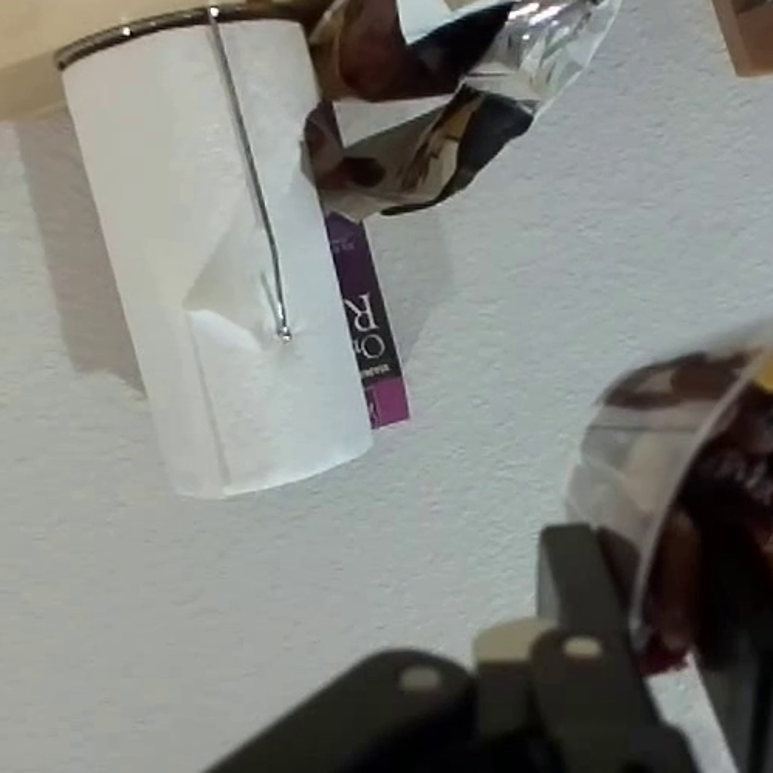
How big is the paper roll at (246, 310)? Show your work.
Real size ≈ 28.5 cm
Endpoints: (176, 29), (289, 481)
Size in the image = sqrt((289 - 176)^2 + (481 - 29)^2) = 466 px
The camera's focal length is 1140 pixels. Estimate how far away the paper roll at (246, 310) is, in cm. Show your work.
Depth = focal length * real size / size in the image = 1140 * 28.5 / 466 = 69.7 cm
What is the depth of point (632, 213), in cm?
100.8
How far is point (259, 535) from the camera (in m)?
0.986
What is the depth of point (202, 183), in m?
0.699
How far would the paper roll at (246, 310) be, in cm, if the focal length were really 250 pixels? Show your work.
Depth = focal length * real size / size in the image = 250 * 28.5 / 466 = 15.3 cm
